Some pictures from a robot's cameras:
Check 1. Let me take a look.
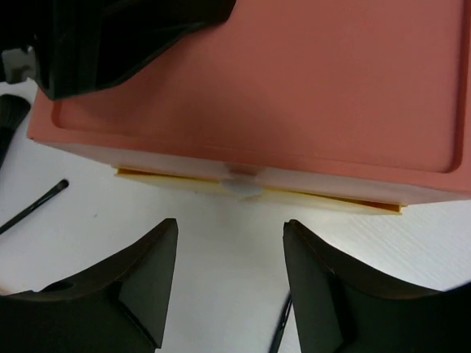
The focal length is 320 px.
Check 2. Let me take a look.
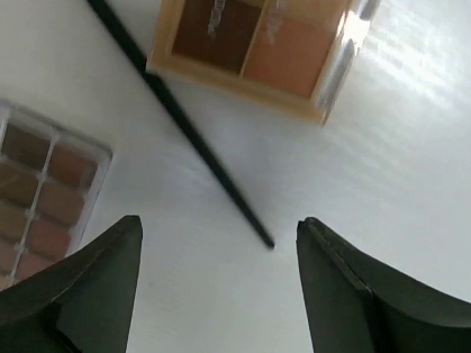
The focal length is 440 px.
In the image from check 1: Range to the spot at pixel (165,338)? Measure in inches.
I'd say 10.2 inches.

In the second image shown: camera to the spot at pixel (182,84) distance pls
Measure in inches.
Maybe 6.5 inches.

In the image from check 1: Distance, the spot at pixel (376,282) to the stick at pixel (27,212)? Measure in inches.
My estimate is 12.1 inches.

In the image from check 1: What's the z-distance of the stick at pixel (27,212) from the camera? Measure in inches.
Approximately 11.3 inches.

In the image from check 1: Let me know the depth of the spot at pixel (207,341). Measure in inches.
That's 10.0 inches.

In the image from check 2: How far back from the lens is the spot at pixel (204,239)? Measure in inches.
It's about 7.8 inches away.

